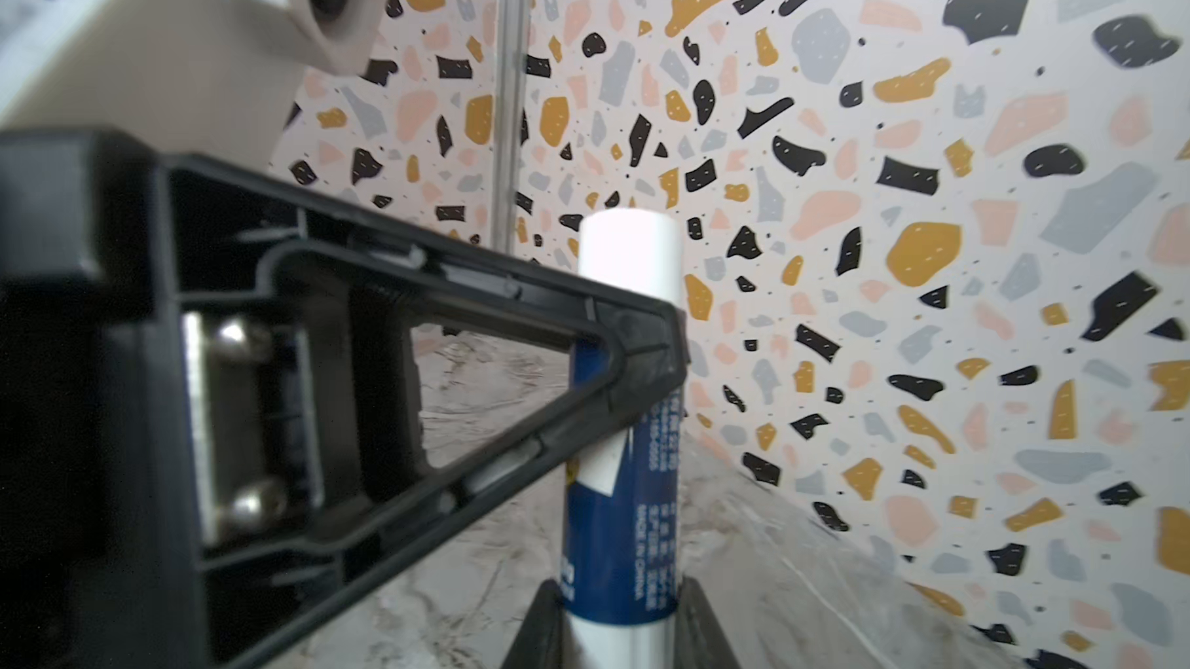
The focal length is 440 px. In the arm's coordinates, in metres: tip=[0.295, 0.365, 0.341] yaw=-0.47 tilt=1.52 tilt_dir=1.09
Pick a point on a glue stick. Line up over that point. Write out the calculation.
Glue stick: at (623, 518)
Spot straight below the gripper: (614, 602)
Error right in the picture ≈ -0.002 m
Error up in the picture ≈ 0.000 m
Picture right, in the arm's axes = (cos(yaw), sin(yaw)) = (cos(-0.47), sin(-0.47)) = (0.892, -0.453)
Picture up, in the arm's axes = (-sin(yaw), cos(yaw)) = (0.453, 0.892)
Move = error right · picture right + error up · picture up = -0.002 · (0.892, -0.453) + 0.000 · (0.453, 0.892) = (-0.002, 0.001) m
Goal = tip + move = (0.295, 0.365) + (-0.002, 0.001) = (0.293, 0.366) m
Distance to move = √((-0.002)² + 0.001²) = 0.002 m
Already lined up (within 0.02 m)? 0.002 < 0.02, so yes
